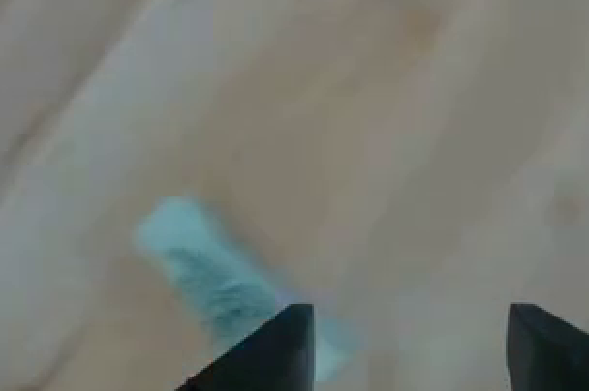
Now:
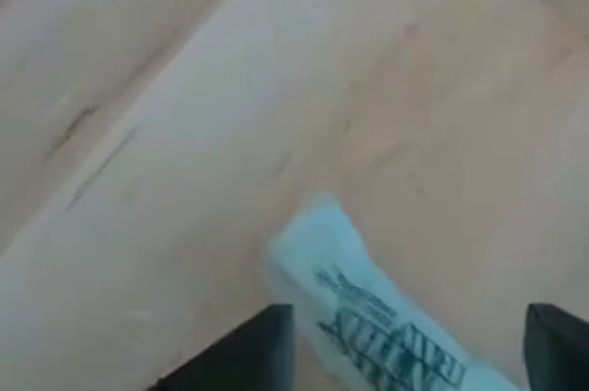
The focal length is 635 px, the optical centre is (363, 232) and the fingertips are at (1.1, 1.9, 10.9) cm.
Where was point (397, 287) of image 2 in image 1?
[239, 256]
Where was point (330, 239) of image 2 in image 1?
[182, 225]
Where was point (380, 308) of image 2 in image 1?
[222, 273]
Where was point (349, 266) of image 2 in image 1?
[198, 245]
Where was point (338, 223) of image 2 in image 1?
[188, 213]
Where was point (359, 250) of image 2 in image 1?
[208, 231]
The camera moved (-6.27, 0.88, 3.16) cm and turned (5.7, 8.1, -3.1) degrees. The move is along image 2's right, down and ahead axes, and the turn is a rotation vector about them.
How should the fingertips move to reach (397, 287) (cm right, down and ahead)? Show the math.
Match in image 1: (239, 256)
Lens distortion: small
Corrected for the turn = (239, 256) rotated by (-5.7, -8.1, 3.1) degrees = (138, 312)
Shift in x = 138 - 397 = -259 px
Pixels from centre = 138 - 363 = -225 px
Depth = (focal length · move right - pixels from centre · move ahead) / shift = (635 · (-6.27) - (-225) · 3.16) / (-259) = (-3981.45 - (-711)) / (-259) = -3270.45 / (-259) = 12.6 cm
Right of the camera = (x - centre x) · depth / focal length = (397 - 363) · 12.6 / 635 = 0.7 cm
Down from the camera = (y - centre y) · depth / focal length = (287 - 232) · 12.6 / 635 = 1.1 cm
From the fingertips = (right, down, depth) - fingertips = (0.7, 1.1, 12.6) - (1.1, 1.9, 10.9) = (-0.4, -0.8, 1.7) cm
If I closed now, would that point be between the fingertips? no
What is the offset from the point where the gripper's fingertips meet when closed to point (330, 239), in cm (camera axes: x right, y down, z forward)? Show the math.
Match in image 1: (182, 225)
Lens distortion: small
Corrected for the turn = (182, 225) rotated by (-5.7, -8.1, 3.1) degrees = (78, 277)
Shift in x = 78 - 330 = -252 px
Pixels from centre = 78 - 363 = -285 px
Depth = (focal length · move right - pixels from centre · move ahead) / shift = (635 · (-6.27) - (-285) · 3.16) / (-252) = (-3981.45 - (-900.6)) / (-252) = -3080.85 / (-252) = 12.2 cm
Right of the camera = (x - centre x) · depth / focal length = (330 - 363) · 12.2 / 635 = -0.6 cm
Down from the camera = (y - centre y) · depth / focal length = (239 - 232) · 12.2 / 635 = 0.1 cm
From the fingertips = (right, down, depth) - fingertips = (-0.6, 0.1, 12.2) - (1.1, 1.9, 10.9) = (-1.7, -1.8, 1.3) cm
If I closed now, would that point be between the fingertips? no
